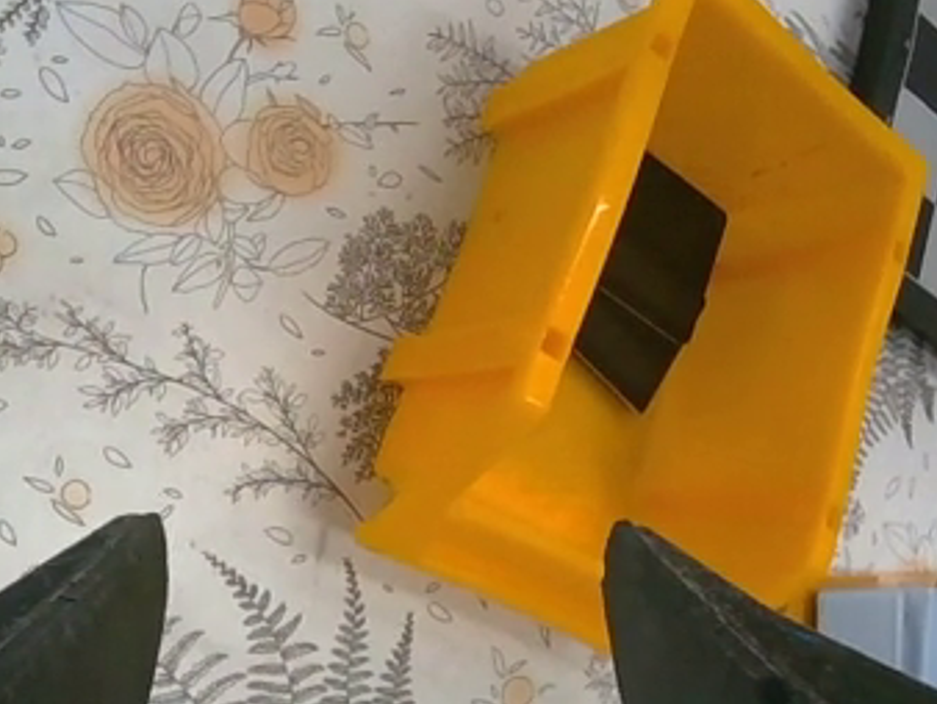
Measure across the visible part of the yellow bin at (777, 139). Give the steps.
Actual size: about 18.3 cm
Edge pixels: (546, 623), (778, 26)
Size in pixels = sqrt((778 - 546)^2 + (623 - 26)^2) = 640 px
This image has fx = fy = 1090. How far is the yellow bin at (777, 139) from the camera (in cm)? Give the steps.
Distance = focal length * actual size / size in pixels = 1090 * 18.3 / 640 = 31.2 cm
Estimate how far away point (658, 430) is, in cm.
37.5
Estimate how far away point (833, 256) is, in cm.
34.9
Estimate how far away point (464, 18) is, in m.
0.347
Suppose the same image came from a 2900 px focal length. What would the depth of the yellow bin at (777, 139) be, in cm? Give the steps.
Distance = focal length * actual size / size in pixels = 2900 * 18.3 / 640 = 82.9 cm
